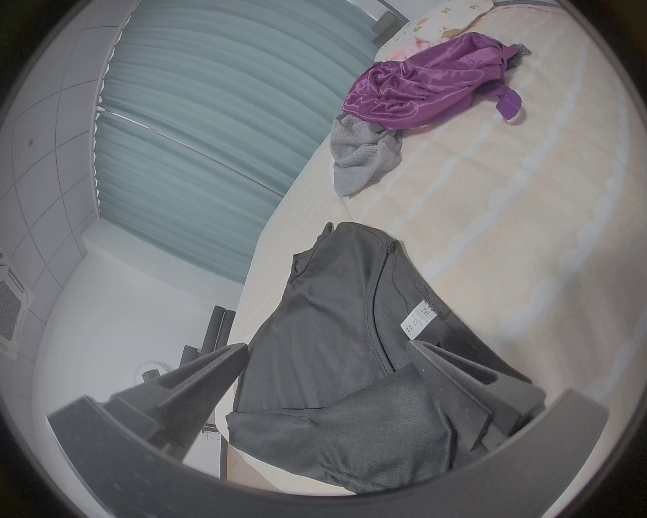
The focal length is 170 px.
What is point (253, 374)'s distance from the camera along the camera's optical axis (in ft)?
1.194

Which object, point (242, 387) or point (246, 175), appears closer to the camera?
point (242, 387)

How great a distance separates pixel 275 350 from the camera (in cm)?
32.3

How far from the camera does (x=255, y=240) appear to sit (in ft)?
6.826

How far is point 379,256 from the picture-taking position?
0.665 feet

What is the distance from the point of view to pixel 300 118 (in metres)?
1.160

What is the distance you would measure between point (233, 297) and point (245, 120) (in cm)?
231.1

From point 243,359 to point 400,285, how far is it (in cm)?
14.9

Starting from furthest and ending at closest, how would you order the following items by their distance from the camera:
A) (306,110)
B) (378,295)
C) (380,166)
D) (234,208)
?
1. (234,208)
2. (306,110)
3. (380,166)
4. (378,295)

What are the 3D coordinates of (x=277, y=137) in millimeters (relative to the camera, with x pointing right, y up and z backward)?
(-377, 1015, -1256)

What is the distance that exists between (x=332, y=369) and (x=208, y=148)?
1870 millimetres

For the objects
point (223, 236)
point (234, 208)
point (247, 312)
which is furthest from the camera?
point (223, 236)

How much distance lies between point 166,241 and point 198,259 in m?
0.521

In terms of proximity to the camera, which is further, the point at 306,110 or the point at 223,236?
the point at 223,236

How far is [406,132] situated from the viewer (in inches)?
10.36

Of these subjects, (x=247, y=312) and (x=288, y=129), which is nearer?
(x=247, y=312)

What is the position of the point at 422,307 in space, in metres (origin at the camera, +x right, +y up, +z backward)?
(0.087, -0.042, -0.137)

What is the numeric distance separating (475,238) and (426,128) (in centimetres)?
22.3

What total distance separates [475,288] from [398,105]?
0.267m

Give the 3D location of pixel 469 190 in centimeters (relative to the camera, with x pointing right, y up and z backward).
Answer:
(14.4, 6.7, -13.4)

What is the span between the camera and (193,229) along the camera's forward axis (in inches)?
73.27

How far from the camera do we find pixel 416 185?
19.9 centimetres

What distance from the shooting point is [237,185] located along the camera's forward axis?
1536 millimetres
